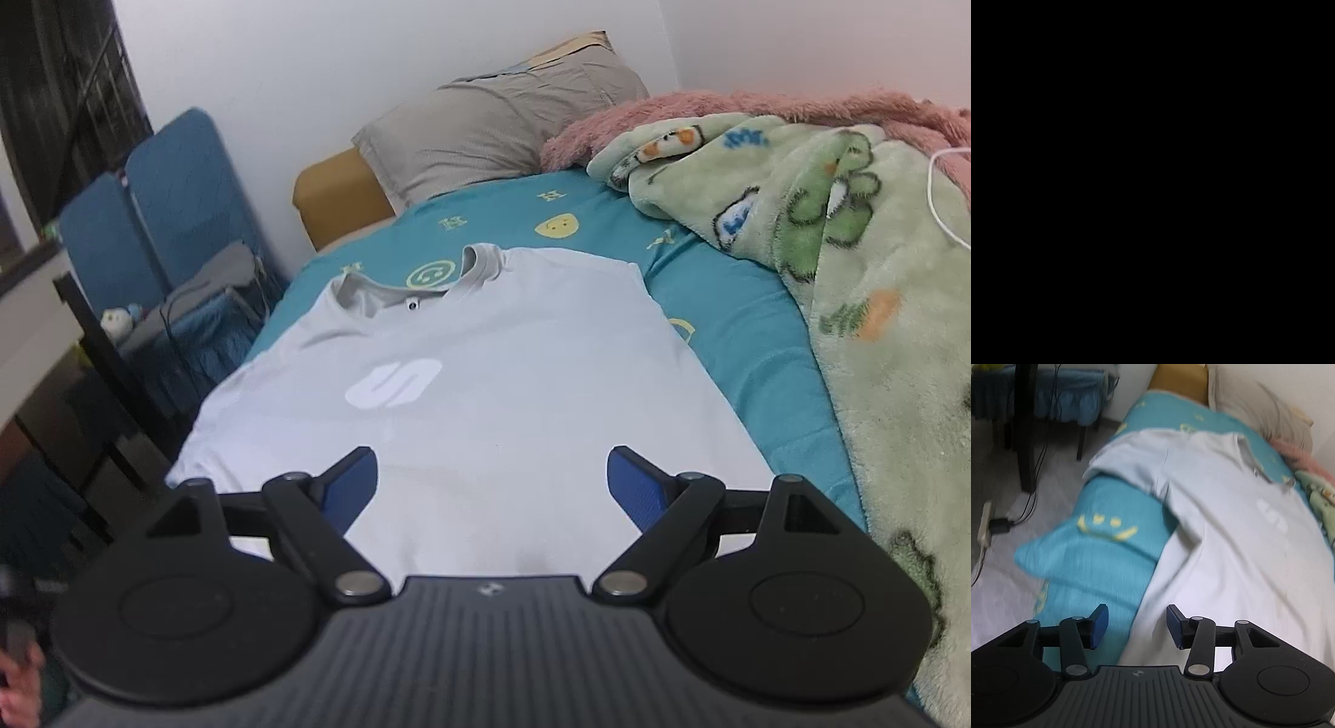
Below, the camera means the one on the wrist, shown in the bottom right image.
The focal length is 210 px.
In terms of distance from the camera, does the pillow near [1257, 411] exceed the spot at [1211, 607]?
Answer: Yes.
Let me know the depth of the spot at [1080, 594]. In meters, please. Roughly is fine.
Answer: 0.19 m.
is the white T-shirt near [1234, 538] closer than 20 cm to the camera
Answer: No.
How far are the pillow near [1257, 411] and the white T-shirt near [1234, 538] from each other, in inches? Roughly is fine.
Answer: 32 in.
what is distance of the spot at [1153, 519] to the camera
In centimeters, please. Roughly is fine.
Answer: 26 cm.
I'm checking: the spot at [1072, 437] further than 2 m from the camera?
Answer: No.
